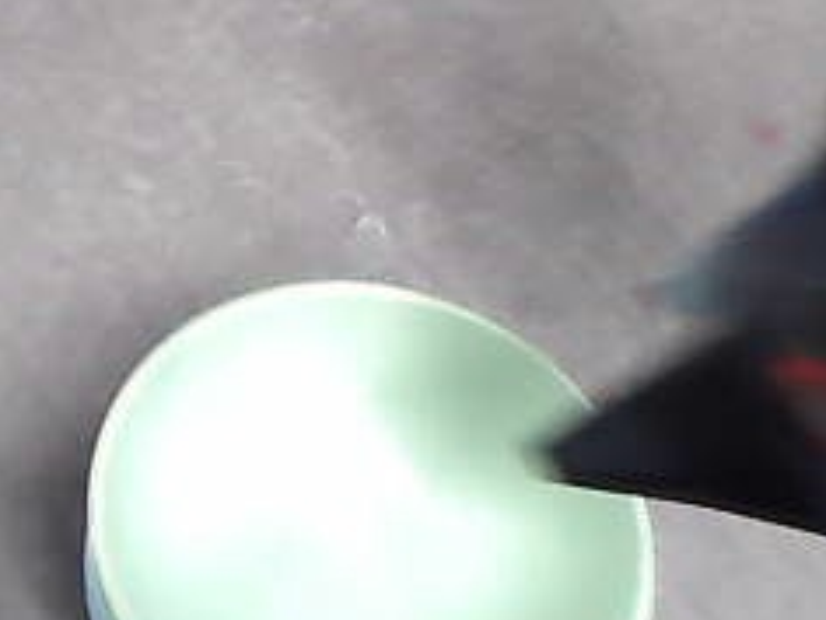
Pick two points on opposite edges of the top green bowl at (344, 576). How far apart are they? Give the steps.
True size ≈ 14.2 cm
Edges: (89, 555), (649, 555)
Size in the image = 649 - 89 = 560 px
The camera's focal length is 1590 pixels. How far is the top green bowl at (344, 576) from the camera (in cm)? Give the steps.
Depth = focal length * true size / size in the image = 1590 * 14.2 / 560 = 40.3 cm
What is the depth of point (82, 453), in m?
0.466
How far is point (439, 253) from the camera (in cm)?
52.7
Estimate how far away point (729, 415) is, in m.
0.306
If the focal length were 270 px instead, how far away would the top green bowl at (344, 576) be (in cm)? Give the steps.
Depth = focal length * true size / size in the image = 270 * 14.2 / 560 = 6.8 cm
